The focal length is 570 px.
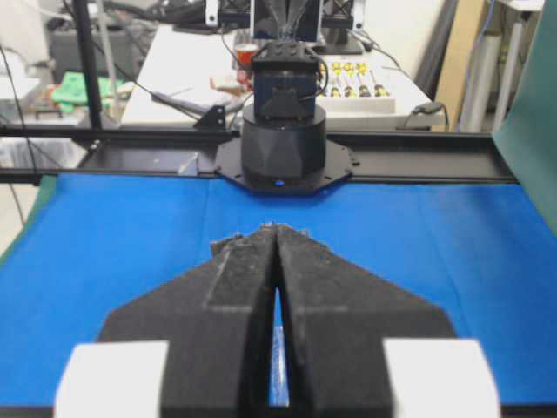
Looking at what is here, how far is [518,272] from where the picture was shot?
0.595m

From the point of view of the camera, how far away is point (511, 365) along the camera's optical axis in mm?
499

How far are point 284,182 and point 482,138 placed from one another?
1.222 feet

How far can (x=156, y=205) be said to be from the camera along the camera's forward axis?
70.6cm

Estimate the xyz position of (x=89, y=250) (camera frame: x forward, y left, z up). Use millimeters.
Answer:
(615, 202, -36)

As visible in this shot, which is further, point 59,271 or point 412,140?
point 412,140

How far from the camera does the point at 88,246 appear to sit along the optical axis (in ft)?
2.042

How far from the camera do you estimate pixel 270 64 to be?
2.273ft

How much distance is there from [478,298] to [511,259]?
82mm

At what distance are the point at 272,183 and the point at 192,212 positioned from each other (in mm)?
115

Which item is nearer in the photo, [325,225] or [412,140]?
[325,225]

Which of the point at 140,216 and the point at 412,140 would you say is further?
the point at 412,140

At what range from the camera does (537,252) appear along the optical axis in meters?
0.626

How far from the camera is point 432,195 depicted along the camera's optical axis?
2.416 ft

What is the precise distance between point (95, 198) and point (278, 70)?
282 mm

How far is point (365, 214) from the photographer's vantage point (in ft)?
2.274

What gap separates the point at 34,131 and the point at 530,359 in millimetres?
780

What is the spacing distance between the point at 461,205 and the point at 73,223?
1.560 feet

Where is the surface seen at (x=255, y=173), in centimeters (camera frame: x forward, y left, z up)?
(75.7, 2.6, 5.8)

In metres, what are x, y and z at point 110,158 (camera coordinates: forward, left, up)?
(0.852, 0.248, 0.087)

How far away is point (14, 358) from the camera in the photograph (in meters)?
0.483
